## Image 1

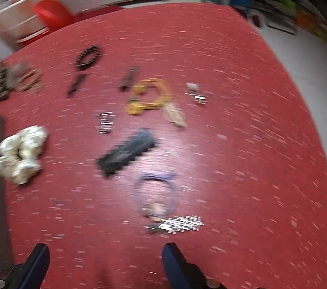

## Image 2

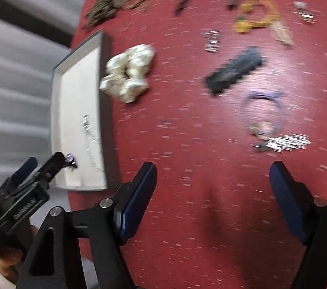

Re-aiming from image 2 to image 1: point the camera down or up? up
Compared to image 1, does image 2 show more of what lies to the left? yes
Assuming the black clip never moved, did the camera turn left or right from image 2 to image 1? right
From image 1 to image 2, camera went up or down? down
